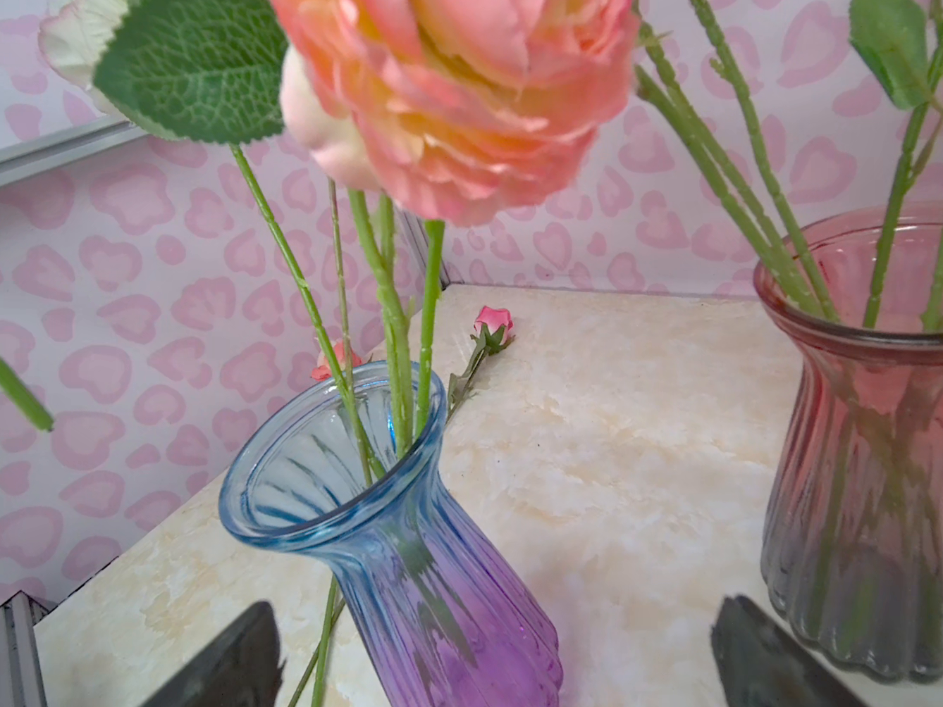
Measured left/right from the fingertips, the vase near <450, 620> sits 0.022 m left.
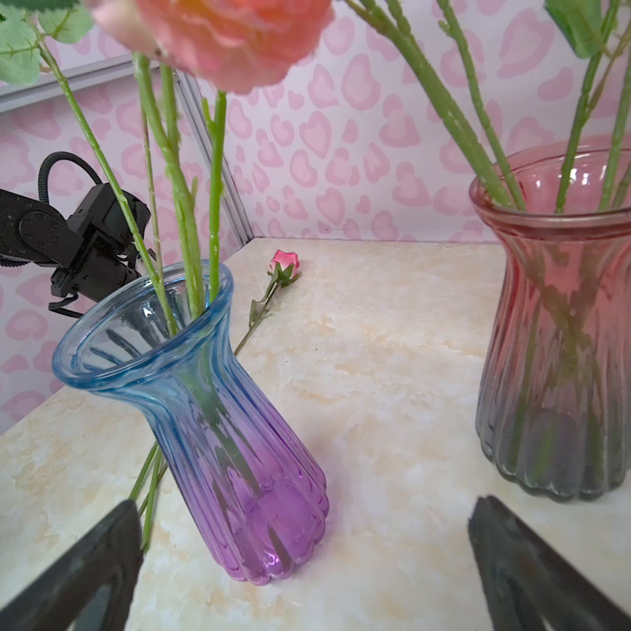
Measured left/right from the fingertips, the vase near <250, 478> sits 0.036 m left.
